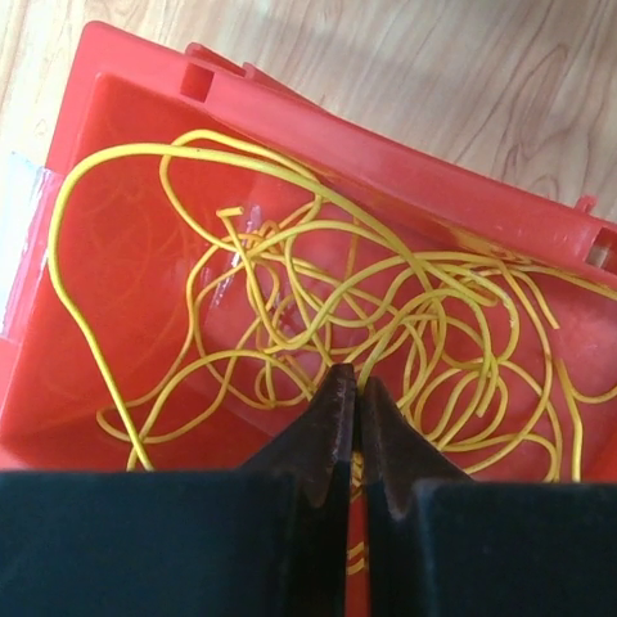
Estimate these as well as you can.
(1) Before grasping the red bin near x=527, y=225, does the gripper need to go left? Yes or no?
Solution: no
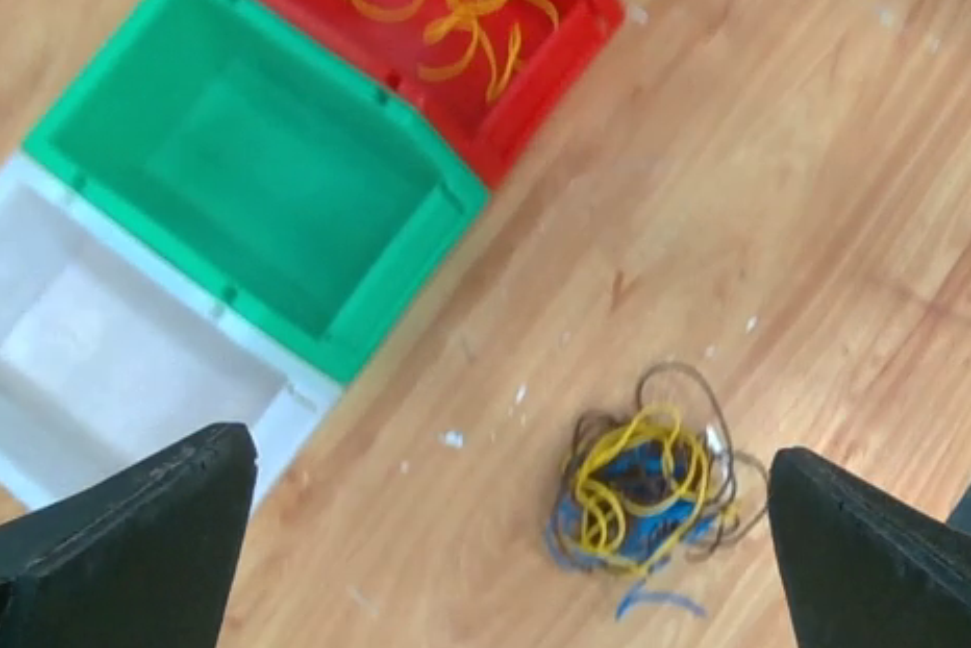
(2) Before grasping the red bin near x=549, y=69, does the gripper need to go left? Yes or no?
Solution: no
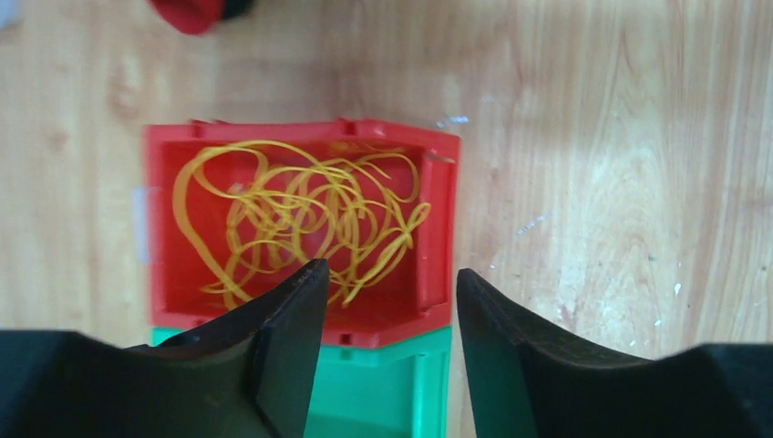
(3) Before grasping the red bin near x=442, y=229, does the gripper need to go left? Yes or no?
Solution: no
